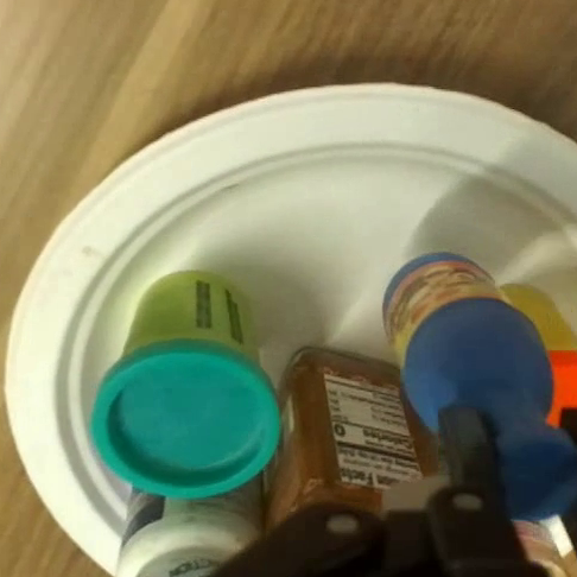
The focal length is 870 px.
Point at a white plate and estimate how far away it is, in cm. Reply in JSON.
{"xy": [338, 178], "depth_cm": 25.5}
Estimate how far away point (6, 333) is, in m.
0.28
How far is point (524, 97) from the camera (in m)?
0.25
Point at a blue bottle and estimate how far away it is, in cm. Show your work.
Position in the image: (470, 350)
Endpoints: (416, 408), (549, 365)
Apparent span = √((549 − 416)² + (408 − 365)²) = 140 px
True span ≈ 3.1 cm
Depth = focal length × true span / apparent span = 870 × 3.1 / 140 = 19.3 cm
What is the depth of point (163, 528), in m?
0.25
